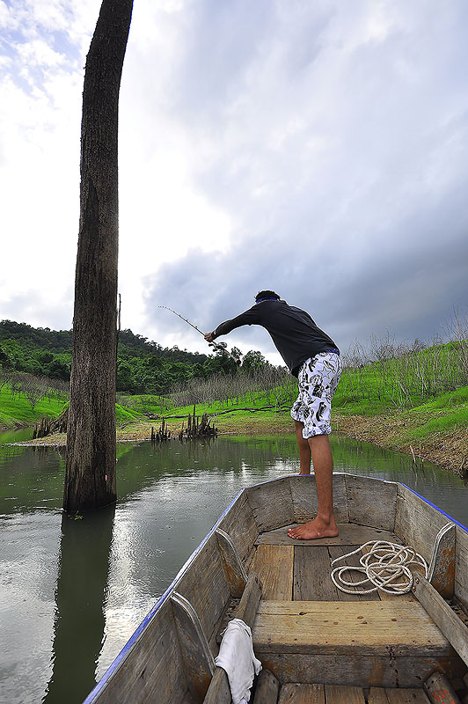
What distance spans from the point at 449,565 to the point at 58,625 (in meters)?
2.27

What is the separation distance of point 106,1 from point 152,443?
13289 millimetres

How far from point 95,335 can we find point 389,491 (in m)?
3.51

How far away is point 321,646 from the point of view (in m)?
1.63

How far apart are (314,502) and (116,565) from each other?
1754 millimetres

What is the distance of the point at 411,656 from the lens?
1591 millimetres

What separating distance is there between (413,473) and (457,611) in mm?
6565

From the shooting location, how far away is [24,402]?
103ft

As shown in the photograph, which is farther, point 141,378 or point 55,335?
point 55,335

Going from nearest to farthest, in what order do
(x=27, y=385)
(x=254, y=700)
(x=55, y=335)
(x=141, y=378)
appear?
(x=254, y=700) → (x=27, y=385) → (x=141, y=378) → (x=55, y=335)

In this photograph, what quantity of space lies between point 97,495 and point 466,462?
6717mm

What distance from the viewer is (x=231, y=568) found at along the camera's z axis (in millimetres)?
2195

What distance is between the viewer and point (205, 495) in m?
6.27

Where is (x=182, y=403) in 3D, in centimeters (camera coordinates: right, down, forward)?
(-590, 590, 4856)

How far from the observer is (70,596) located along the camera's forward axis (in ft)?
9.80

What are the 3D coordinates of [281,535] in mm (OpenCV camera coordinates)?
(361, 1407, 3250)

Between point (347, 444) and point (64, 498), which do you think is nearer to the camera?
point (64, 498)

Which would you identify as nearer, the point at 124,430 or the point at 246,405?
the point at 124,430

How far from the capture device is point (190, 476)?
8.15 metres

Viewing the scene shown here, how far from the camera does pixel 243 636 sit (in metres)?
1.66

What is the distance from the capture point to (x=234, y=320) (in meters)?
3.57

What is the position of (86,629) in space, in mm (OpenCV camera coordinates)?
(-868, 1635, 2496)

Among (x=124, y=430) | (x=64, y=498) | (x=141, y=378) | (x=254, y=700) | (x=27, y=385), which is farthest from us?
(x=141, y=378)
